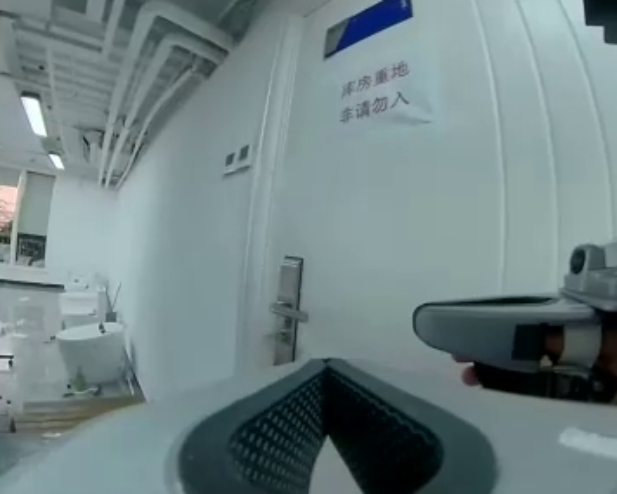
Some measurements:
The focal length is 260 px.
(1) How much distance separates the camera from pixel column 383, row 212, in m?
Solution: 0.499 m.
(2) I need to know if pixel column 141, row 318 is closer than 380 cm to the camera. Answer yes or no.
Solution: Yes.
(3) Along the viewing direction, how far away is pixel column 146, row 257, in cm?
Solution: 194.3 cm.
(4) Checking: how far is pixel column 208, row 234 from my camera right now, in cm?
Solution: 105.5 cm.
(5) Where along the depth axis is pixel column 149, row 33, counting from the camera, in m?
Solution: 1.087 m.
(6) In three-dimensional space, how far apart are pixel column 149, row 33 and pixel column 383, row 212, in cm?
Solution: 164.2 cm.
